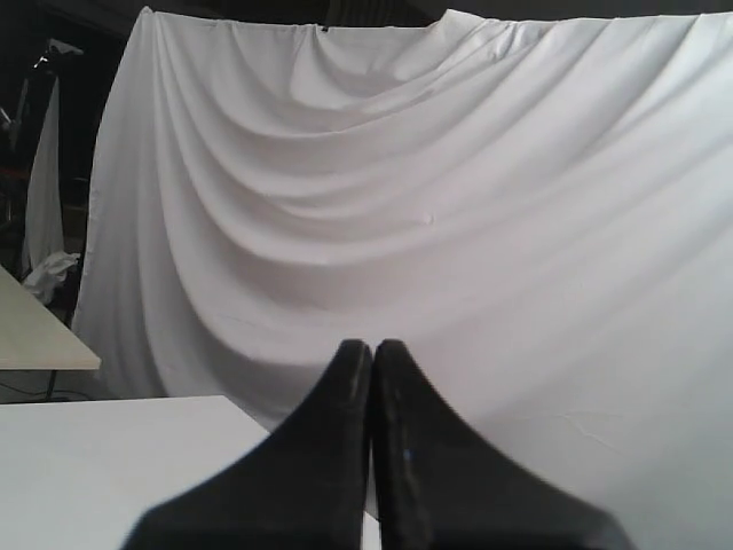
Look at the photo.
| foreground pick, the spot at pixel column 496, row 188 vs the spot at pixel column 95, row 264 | spot at pixel column 496, row 188 |
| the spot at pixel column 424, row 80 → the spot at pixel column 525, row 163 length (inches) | 11 |
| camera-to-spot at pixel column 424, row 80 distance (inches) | 45 |
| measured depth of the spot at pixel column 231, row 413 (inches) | 47 |
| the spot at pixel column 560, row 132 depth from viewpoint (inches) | 40 |
